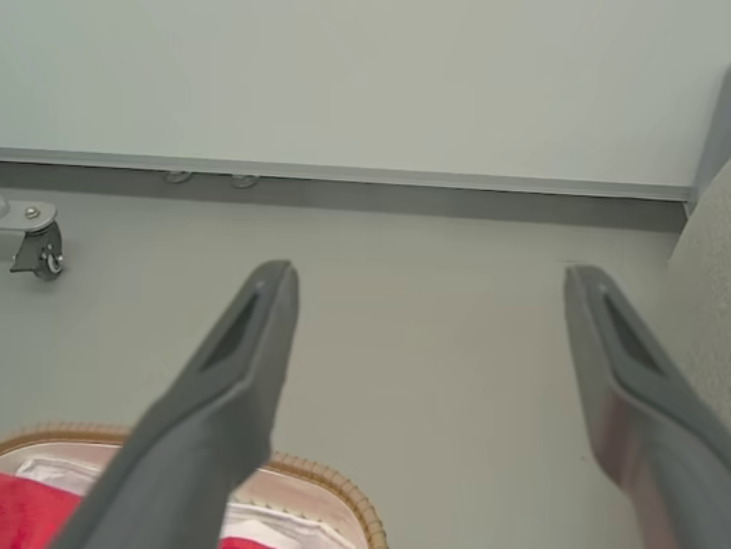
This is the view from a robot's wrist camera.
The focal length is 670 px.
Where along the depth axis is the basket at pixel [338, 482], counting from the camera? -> approximately 0.408 metres
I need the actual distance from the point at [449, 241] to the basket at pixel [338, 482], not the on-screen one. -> approximately 0.419 metres
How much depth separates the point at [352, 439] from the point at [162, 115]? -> approximately 0.160 metres
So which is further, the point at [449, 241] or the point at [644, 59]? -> the point at [449, 241]
